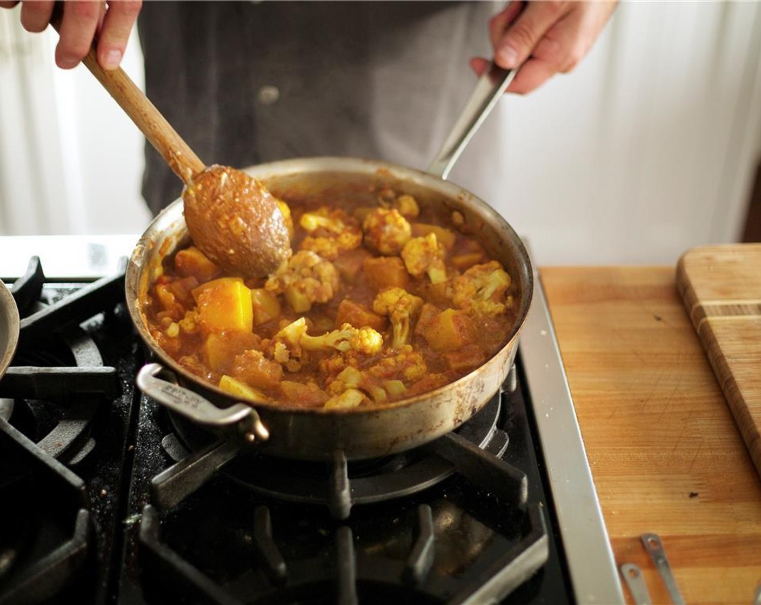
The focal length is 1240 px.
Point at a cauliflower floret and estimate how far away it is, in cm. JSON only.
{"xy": [324, 342], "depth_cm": 80.4}
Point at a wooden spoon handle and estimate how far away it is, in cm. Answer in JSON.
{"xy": [147, 119], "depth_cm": 82.3}
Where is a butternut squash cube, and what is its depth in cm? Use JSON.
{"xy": [225, 305], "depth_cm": 81.9}
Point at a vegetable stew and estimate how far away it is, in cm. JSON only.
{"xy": [341, 305], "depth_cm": 85.2}
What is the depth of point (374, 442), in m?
0.718
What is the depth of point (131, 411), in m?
0.792
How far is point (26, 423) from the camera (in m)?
0.781
